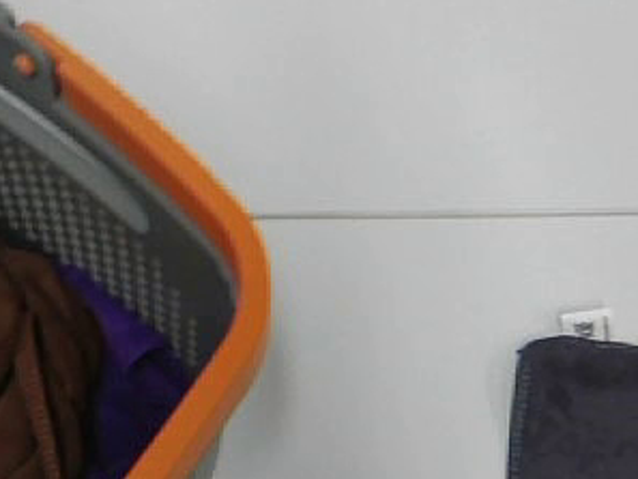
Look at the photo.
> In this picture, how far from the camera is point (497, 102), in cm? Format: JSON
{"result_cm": 59.9}
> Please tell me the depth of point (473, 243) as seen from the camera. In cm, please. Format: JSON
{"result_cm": 55.5}
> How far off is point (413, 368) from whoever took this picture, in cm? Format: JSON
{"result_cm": 52.0}
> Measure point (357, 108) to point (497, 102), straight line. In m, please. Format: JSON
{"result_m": 0.079}
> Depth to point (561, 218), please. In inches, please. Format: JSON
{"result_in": 22.3}
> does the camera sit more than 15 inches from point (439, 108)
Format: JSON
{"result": true}
